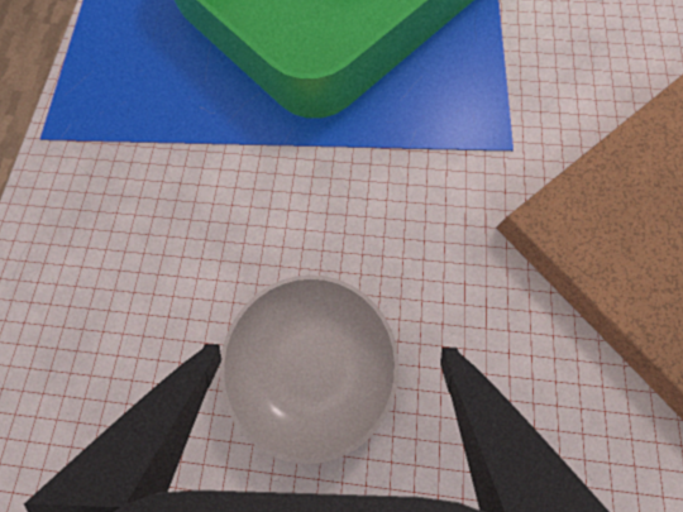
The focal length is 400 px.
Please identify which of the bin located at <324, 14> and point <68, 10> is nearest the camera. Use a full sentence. In the comparison between the bin located at <324, 14> and point <68, 10>, the closer to the camera is the bin located at <324, 14>.
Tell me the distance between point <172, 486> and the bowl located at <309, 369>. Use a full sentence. The 3D distance between point <172, 486> and the bowl located at <309, 369> comes to 117 millimeters.
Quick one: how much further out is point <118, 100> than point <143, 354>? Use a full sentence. The difference in camera distance, point <118, 100> minus point <143, 354>, is 56 millimeters.
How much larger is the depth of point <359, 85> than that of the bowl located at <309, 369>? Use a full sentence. Point <359, 85> is farther from the camera than the bowl located at <309, 369> by 45 millimeters.
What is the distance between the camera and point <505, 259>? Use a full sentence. Point <505, 259> lies at roughly 310 millimeters from the camera.
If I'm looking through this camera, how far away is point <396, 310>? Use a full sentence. The photo places point <396, 310> at a depth of 301 millimeters.
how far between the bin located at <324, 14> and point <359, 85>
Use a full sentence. The vector from the bin located at <324, 14> to point <359, 85> has a length of 97 millimeters.
